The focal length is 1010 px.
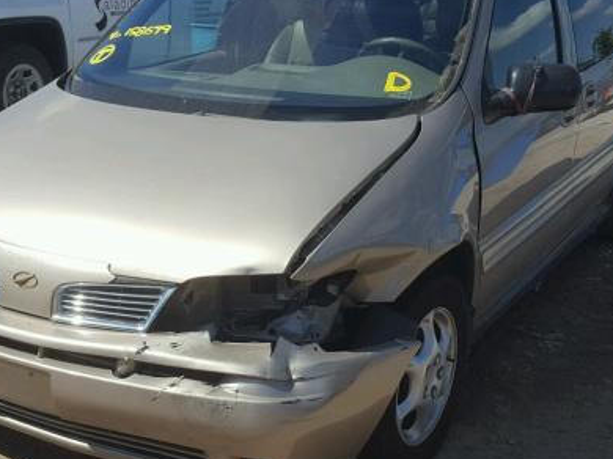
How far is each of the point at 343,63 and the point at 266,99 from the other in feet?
1.17

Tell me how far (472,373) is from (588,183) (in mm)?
1366

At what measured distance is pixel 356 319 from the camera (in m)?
3.10

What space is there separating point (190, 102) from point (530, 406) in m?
1.85

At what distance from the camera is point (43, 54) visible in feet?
28.8

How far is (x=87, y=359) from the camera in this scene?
2900 millimetres

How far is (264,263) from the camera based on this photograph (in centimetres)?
284

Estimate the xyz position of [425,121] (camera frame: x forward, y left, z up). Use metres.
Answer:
(3.53, -0.41, 0.37)

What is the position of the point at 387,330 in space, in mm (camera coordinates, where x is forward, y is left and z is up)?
(3079, -245, -307)

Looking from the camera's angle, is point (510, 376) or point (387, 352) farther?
point (510, 376)

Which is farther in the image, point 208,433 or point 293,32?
point 293,32

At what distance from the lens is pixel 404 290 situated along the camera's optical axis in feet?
10.6

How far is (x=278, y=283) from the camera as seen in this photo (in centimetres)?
293

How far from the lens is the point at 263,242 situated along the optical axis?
9.50 ft

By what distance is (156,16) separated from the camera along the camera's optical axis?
4543 millimetres

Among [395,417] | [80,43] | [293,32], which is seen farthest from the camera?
[80,43]

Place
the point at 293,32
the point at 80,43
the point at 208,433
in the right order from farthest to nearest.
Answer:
the point at 80,43
the point at 293,32
the point at 208,433

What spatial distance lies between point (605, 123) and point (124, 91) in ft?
8.55

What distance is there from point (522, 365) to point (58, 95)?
2.34 m

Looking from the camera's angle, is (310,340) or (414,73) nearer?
(310,340)

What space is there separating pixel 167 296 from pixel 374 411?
2.40 ft

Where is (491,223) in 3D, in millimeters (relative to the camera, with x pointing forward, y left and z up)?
(3861, -698, 21)

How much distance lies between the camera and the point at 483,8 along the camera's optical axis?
394 centimetres
